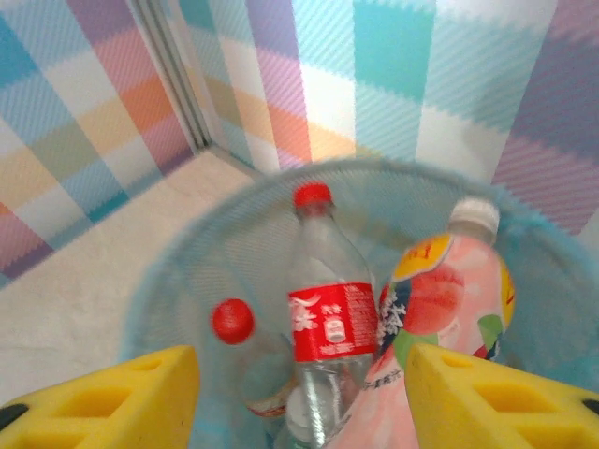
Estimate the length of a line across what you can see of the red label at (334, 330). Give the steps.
Real size ≈ 4.4 cm
Edges: (330, 286), (338, 357)
Apparent size = √((338 - 330)² + (357 - 286)²) = 71 px
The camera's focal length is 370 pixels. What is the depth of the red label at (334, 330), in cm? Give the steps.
Distance from the camera = focal length × real size / apparent size = 370 × 4.4 / 71 = 22.9 cm
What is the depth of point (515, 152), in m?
0.334
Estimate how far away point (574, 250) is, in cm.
20.7
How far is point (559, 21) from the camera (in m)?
0.252
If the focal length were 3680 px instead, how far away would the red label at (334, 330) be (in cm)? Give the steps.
Distance from the camera = focal length × real size / apparent size = 3680 × 4.4 / 71 = 228.1 cm
